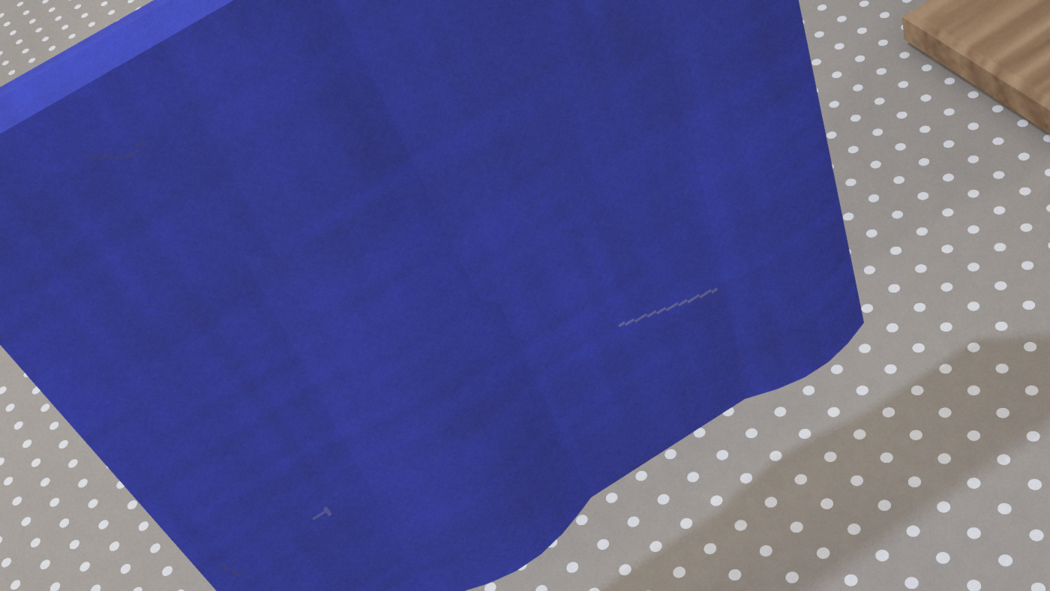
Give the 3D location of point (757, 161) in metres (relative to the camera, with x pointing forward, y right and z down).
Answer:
(0.243, 0.041, -0.024)

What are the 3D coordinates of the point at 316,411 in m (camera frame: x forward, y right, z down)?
(0.229, -0.035, 0.019)

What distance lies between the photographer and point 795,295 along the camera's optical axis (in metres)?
0.266

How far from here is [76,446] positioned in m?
0.374

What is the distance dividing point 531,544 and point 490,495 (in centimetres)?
1.9

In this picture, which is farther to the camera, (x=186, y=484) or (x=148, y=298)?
(x=186, y=484)

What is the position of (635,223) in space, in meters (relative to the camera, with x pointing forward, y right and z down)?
(0.240, 0.019, -0.013)

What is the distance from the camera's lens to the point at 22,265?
0.620ft

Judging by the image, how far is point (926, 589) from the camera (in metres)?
0.279

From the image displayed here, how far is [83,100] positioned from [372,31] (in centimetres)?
4.1

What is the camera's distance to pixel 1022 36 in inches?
14.09

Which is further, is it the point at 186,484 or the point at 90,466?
the point at 90,466

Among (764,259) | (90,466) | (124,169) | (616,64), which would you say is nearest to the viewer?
(124,169)

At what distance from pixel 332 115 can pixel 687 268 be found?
0.267 ft

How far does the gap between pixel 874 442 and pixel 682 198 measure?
0.312 feet

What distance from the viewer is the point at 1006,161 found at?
348mm

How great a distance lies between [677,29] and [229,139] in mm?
75

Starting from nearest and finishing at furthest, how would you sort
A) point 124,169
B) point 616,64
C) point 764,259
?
1. point 124,169
2. point 616,64
3. point 764,259

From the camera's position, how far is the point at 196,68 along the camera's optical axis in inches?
7.30

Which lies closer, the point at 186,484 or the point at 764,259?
the point at 186,484

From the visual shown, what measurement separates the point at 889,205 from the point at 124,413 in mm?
212

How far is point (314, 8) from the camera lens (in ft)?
0.620

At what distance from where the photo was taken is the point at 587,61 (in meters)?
0.216
